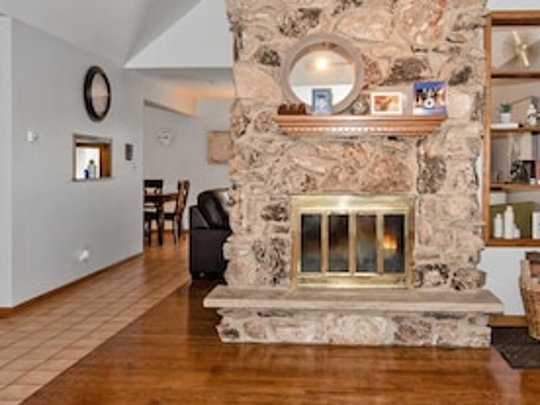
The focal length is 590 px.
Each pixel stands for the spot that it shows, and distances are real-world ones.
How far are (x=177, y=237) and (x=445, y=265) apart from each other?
5.62 meters

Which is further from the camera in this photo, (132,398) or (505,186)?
(505,186)

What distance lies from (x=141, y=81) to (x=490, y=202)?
477 cm

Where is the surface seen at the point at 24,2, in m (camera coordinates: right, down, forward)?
(-1.92, -1.58, 4.72)

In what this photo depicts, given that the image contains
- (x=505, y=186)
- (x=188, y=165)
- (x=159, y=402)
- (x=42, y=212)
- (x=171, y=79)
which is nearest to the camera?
(x=159, y=402)

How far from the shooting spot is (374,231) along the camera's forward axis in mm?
4218

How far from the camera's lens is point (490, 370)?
3526 millimetres

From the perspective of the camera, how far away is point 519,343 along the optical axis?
158 inches

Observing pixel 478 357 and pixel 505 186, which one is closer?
pixel 478 357

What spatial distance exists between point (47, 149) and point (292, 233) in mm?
2537

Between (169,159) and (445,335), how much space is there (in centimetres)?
755

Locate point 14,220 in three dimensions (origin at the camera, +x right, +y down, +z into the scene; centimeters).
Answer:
(-205, 13, 495)

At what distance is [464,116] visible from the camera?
4114 millimetres

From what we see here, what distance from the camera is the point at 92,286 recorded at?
236 inches

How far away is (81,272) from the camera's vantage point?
608 centimetres

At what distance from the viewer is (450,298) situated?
13.0 feet

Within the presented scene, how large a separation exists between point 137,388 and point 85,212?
3.15 meters

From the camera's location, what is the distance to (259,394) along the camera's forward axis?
128 inches

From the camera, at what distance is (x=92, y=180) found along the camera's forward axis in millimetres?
6329

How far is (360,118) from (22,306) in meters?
3.21

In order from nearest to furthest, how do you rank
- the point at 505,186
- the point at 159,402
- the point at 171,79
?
the point at 159,402 → the point at 505,186 → the point at 171,79

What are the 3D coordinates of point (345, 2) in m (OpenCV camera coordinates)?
(0.55, -1.45, 4.17)
